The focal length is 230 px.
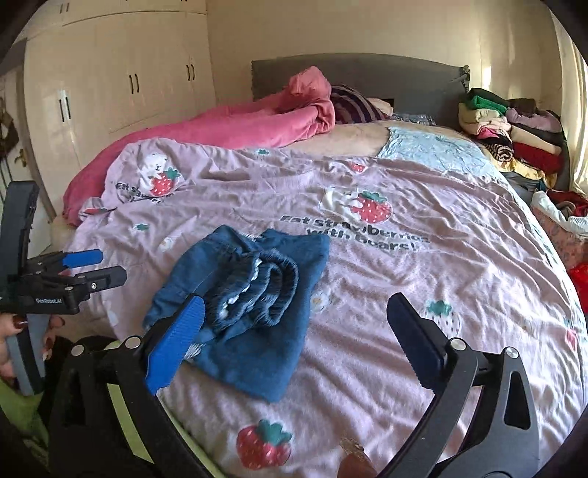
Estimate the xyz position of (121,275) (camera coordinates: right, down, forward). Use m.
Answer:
(-0.157, 0.037, 0.160)

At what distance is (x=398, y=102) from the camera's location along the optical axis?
1.554 meters

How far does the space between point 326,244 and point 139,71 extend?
8.424ft

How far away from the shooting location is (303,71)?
3.614ft

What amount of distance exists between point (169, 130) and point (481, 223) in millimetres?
1049

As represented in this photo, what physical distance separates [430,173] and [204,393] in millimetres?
701

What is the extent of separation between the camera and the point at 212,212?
0.458 metres

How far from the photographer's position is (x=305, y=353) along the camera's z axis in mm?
207

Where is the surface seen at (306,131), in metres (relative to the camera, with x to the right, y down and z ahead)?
(0.059, -0.479, 0.973)

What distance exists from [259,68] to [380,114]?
1408 mm

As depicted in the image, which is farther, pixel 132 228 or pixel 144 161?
pixel 144 161

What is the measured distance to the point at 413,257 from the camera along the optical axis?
0.313 m

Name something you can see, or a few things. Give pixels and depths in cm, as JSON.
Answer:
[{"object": "pink duvet", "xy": [228, 129], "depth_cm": 78.6}, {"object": "folded pants", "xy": [253, 312], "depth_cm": 21.5}]

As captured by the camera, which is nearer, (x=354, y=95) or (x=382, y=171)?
(x=382, y=171)

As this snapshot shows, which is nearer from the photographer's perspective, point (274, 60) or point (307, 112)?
point (307, 112)

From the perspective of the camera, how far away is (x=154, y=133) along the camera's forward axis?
70.5 cm

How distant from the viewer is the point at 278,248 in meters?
0.316

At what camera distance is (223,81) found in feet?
7.522
